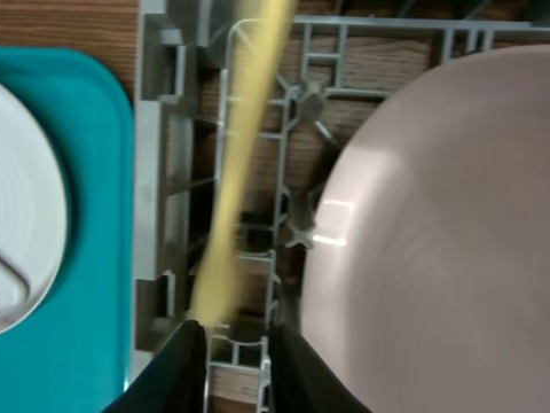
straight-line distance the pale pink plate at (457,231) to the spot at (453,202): 1.6 cm
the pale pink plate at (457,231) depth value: 21.0 cm
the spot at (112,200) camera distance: 23.4 cm
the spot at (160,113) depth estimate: 12.7 cm
